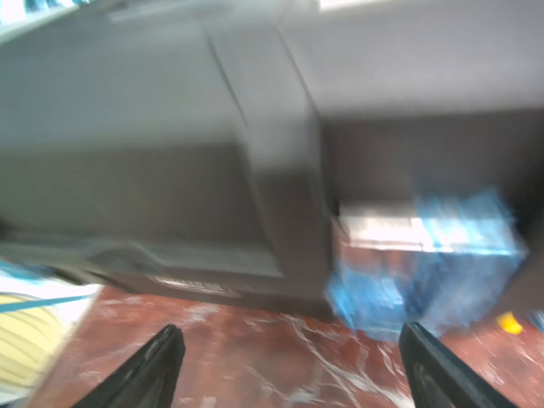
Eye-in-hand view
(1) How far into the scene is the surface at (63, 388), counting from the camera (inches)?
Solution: Looks like 7.9 in.
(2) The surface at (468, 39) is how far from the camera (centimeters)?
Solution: 6.0 cm.
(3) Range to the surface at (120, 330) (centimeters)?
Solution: 21.8 cm from the camera.
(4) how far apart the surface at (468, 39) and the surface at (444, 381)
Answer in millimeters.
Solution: About 93 mm, straight-line.
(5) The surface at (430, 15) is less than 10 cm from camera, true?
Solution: Yes
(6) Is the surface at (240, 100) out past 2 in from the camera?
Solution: Yes
